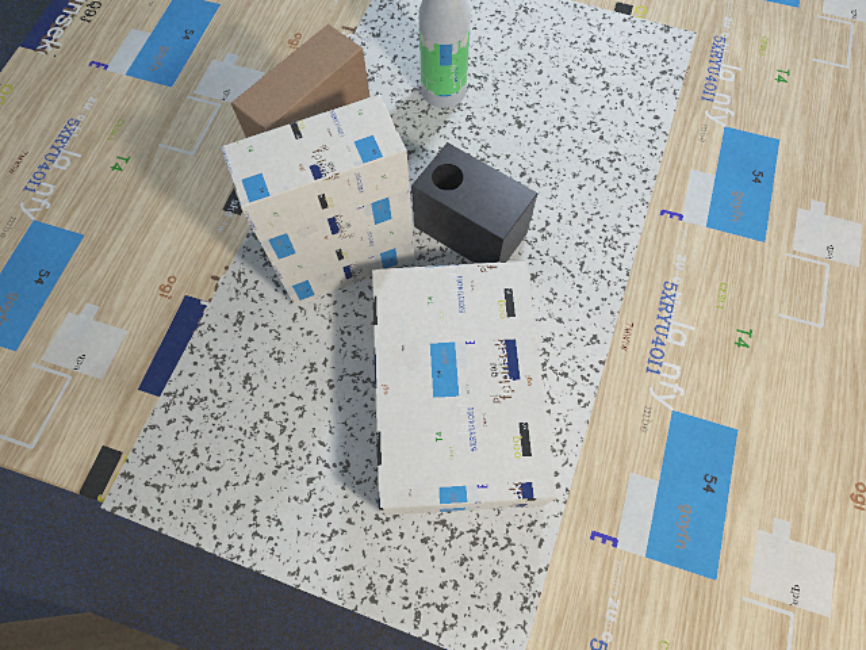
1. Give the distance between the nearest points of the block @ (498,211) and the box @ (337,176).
1 centimeter
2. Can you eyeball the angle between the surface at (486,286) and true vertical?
90 degrees
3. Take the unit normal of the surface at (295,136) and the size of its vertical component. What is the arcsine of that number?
90 degrees
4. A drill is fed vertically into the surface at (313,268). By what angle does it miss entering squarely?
90 degrees
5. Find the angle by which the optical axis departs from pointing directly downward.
21 degrees
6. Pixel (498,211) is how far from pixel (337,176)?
14 centimeters
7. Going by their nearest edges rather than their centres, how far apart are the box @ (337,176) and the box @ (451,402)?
2 centimeters
